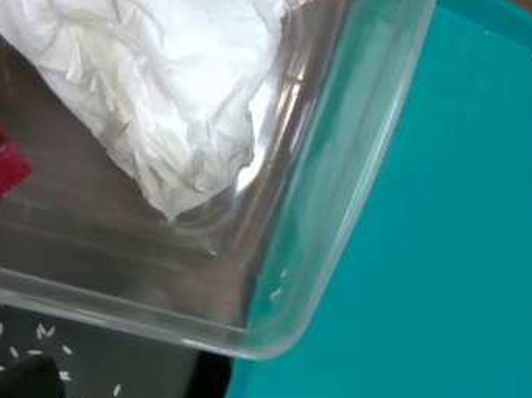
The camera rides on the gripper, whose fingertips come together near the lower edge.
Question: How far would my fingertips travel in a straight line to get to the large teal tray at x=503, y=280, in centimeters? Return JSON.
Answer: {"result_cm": 28.3}

